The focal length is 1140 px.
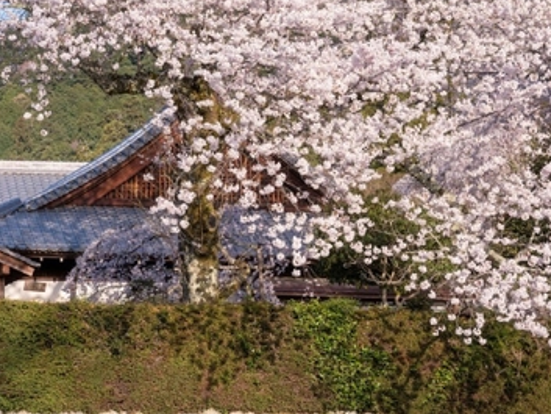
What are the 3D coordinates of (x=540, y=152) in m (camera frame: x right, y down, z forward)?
(3.42, -0.71, 15.19)

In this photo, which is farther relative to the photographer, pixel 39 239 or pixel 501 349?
pixel 39 239

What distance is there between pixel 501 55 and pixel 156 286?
24.7 ft

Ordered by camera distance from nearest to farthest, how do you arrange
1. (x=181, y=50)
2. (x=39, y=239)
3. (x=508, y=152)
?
(x=181, y=50) → (x=508, y=152) → (x=39, y=239)

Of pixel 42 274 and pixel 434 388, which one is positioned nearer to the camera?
pixel 434 388

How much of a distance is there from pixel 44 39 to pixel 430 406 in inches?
256

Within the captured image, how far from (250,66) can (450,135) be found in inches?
108

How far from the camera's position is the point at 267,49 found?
1272 cm

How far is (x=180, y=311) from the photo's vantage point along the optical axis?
1380cm

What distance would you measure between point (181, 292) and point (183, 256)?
0.69m

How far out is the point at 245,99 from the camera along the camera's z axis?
1329 cm

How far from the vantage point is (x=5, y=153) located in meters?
44.2

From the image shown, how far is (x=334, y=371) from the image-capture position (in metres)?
14.2

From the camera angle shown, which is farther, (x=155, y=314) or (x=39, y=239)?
(x=39, y=239)

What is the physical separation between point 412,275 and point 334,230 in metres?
1.25

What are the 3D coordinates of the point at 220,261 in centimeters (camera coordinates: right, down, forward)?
(-88, 88, 1843)

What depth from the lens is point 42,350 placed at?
43.3 ft

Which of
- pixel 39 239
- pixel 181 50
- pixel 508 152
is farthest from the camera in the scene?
pixel 39 239

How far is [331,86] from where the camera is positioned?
1300cm

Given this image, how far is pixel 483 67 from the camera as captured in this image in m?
14.4

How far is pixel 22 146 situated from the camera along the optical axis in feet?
146

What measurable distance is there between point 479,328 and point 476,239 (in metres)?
1.05

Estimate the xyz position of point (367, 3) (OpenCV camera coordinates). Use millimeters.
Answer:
(1078, -2383, 13515)
